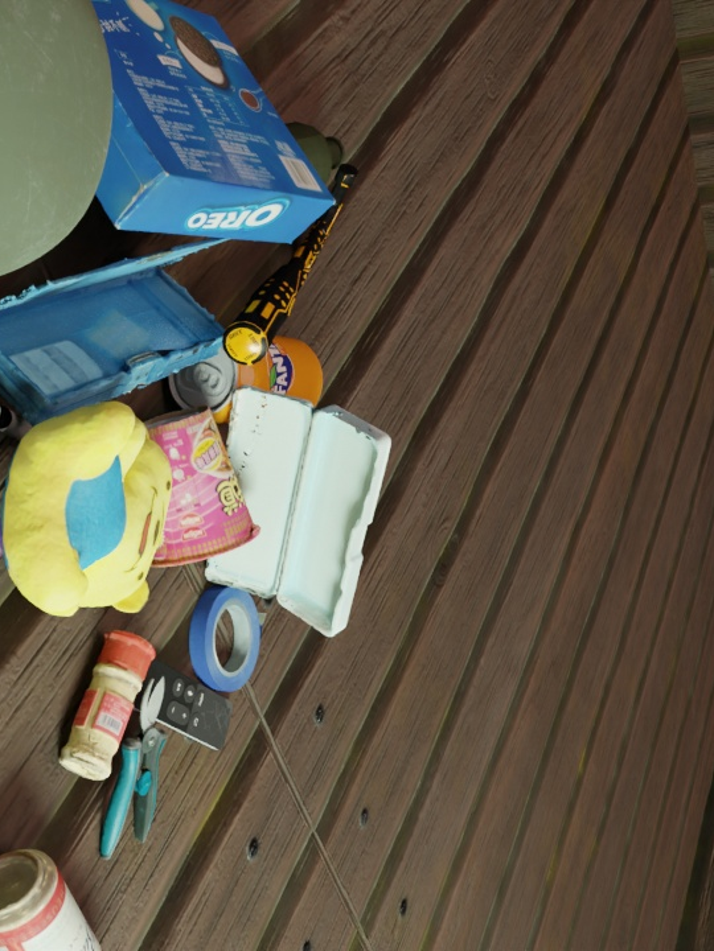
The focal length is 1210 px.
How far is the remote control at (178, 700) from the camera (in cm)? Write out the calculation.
Edge pixels: (140, 696), (231, 715)
Real span parallel to the image plane ≈ 7.9 cm
Span in pixels = √((231 − 140)² + (715 − 696)²) = 93 px
Depth = focal length × real span / span in pixels = 1210 × 7.9 / 93 = 102.8 cm
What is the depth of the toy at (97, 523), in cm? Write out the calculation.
Edge pixels: (95, 404), (94, 608)
Real span parallel to the image plane ≈ 14.2 cm
Span in pixels = √((95 − 94)² + (608 − 404)²) = 204 px
Depth = focal length × real span / span in pixels = 1210 × 14.2 / 204 = 84.2 cm
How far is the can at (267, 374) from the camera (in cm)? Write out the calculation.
Edge pixels: (170, 396), (321, 364)
Real span parallel to the image plane ≈ 13.2 cm
Span in pixels = √((321 − 170)² + (396 − 364)²) = 154 px
Depth = focal length × real span / span in pixels = 1210 × 13.2 / 154 = 103.7 cm
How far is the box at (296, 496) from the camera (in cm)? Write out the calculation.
Edge pixels: (336, 406), (292, 614)
Real span parallel to the image plane ≈ 17.5 cm
Span in pixels = √((336 − 292)² + (614 − 406)²) = 213 px
Depth = focal length × real span / span in pixels = 1210 × 17.5 / 213 = 99.4 cm
